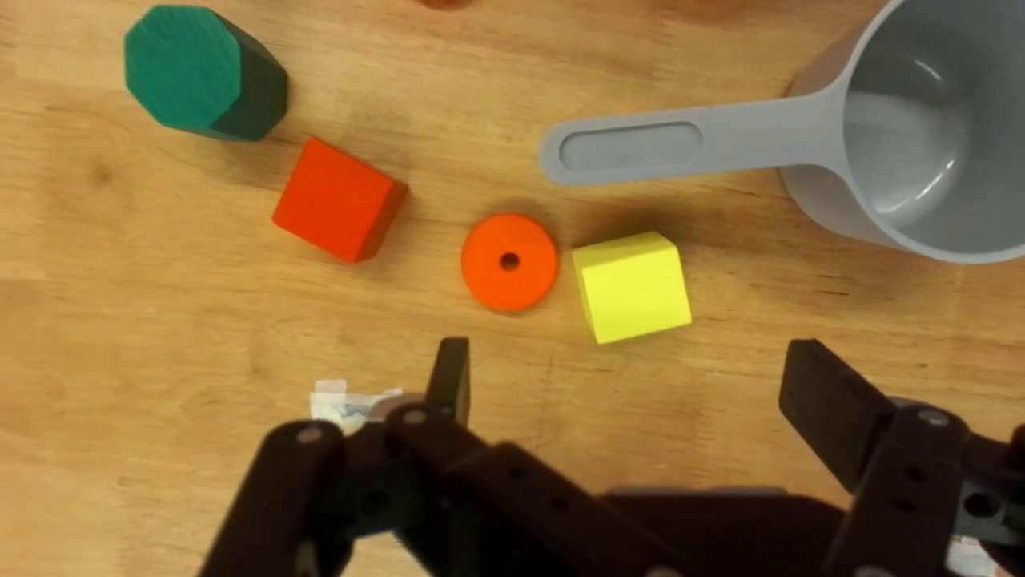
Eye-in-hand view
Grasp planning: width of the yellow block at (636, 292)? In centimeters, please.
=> 3.6
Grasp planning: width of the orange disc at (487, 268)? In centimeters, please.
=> 3.7
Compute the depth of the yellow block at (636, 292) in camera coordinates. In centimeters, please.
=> 20.3
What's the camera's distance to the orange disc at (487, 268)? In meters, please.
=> 0.220
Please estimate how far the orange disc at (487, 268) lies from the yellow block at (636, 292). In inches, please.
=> 2.2
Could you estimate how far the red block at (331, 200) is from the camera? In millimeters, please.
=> 198
